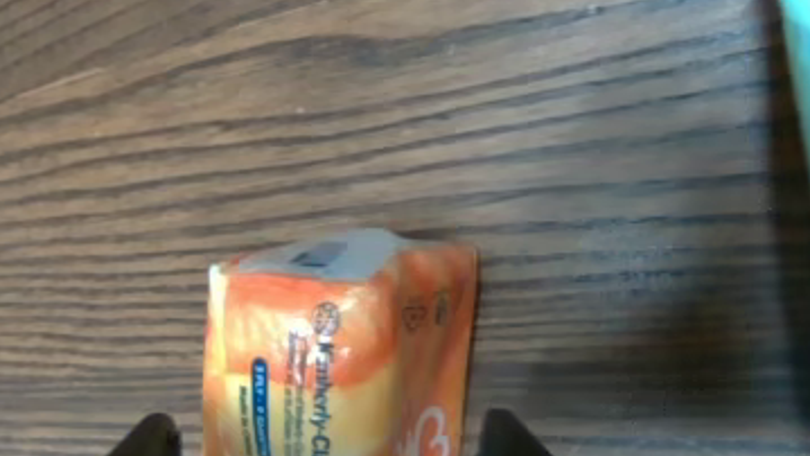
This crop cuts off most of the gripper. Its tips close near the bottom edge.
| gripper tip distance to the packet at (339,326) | 2.0cm |
